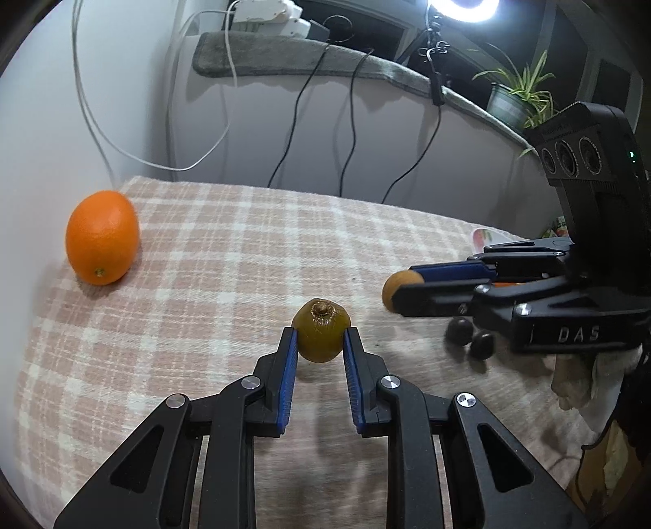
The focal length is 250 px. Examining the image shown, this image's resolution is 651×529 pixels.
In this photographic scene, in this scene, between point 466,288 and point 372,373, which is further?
point 466,288

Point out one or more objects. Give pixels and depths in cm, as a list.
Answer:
- cloth (227, 252): 19.1 cm
- kiwi (320, 336): 11.6 cm

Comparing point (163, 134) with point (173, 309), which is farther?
point (163, 134)

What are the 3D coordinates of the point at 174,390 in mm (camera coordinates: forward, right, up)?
(110, -81, -67)

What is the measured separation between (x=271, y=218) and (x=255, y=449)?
0.643 ft

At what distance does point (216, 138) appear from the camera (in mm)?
372

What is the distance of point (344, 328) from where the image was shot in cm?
12.0

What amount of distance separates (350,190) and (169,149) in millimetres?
371

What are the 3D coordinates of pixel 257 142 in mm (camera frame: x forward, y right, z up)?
(394, -111, 228)

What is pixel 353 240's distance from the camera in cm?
24.0

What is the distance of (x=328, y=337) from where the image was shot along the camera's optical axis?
0.116 meters

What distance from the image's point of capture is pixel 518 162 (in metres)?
0.460

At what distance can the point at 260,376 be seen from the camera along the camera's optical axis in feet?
0.273

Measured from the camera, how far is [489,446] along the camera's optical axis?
47 millimetres

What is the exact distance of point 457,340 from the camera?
0.574 ft

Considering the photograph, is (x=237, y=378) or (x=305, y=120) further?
(x=305, y=120)

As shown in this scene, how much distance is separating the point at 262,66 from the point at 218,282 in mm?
347

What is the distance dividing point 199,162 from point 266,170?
0.427 ft
